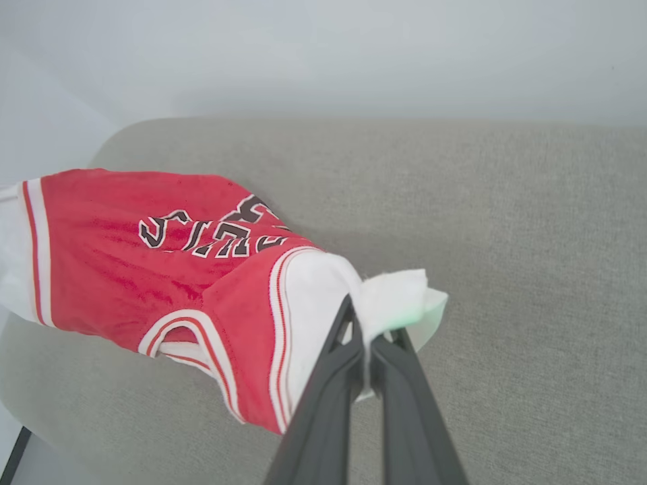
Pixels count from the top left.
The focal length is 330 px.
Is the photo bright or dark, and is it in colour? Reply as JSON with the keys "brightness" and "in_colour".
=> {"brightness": "bright", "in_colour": true}
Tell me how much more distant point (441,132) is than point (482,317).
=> 10.7 centimetres, approximately.
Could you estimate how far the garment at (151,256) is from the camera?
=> About 29.4 centimetres from the camera.
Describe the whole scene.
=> A red garment with white ends and striped trim lies across a grey surface with a woven look, with dark lettering outlined in white on it. Dark gripper jaws reach in from the bottom edge and meet a white part of the cloth. The background beyond the surface is plain and pale.
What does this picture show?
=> A dark gripper is at a white end of a red and white garment lying on a grey, textured surface.
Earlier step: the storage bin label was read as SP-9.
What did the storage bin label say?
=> SP-9
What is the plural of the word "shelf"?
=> Shelves
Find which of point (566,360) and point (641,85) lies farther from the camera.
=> It's point (641,85).
